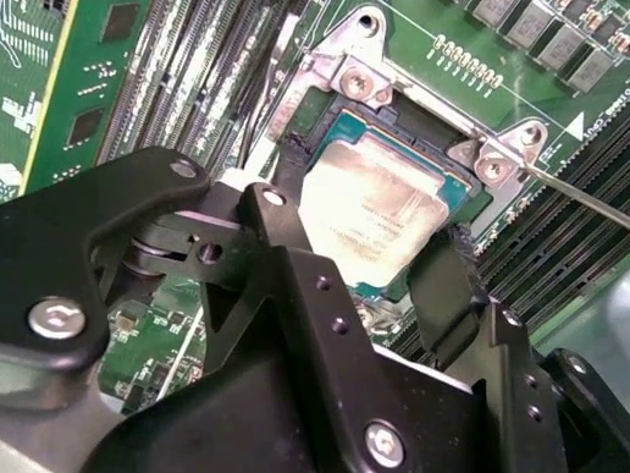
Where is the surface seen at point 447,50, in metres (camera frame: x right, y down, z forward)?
(0.035, -0.048, 0.126)

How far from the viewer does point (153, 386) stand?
0.699 feet

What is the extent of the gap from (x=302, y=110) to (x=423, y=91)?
1.32 inches

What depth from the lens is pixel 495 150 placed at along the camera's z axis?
0.445ft

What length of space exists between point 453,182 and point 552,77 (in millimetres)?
38

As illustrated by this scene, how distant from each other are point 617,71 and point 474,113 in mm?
38

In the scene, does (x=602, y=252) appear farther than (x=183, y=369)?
No

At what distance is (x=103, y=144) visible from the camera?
0.469 ft

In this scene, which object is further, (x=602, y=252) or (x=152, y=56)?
(x=602, y=252)

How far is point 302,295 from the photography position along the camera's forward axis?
7.8cm

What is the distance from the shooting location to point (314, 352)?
0.070 m

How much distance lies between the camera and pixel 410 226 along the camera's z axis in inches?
5.82

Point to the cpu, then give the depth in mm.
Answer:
(375, 209), 145 mm

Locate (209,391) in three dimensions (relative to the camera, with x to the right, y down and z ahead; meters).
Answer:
(-0.014, 0.021, 0.064)

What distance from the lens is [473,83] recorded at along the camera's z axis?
130 millimetres

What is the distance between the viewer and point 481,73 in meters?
0.128

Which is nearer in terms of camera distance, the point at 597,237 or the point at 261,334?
the point at 261,334
